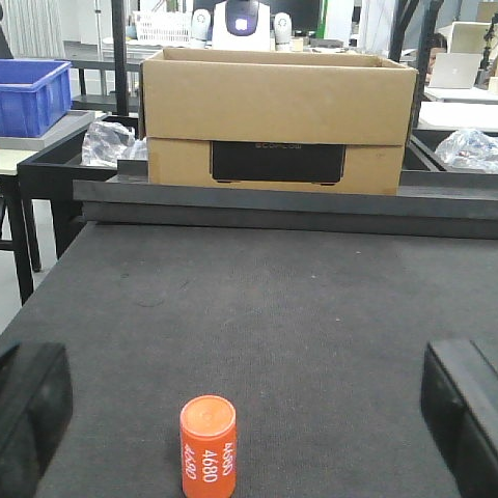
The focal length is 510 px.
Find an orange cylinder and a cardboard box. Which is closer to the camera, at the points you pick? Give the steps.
Orange cylinder: at (208, 419), depth ≈ 41.7 cm
Cardboard box: at (302, 106), depth ≈ 88.0 cm
Comparison: 41.7 < 88.0
Closer: orange cylinder
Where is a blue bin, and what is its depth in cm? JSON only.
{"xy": [19, 95], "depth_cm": 144.9}
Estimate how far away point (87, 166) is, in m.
1.32
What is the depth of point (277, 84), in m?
0.86
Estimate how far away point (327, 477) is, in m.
0.46
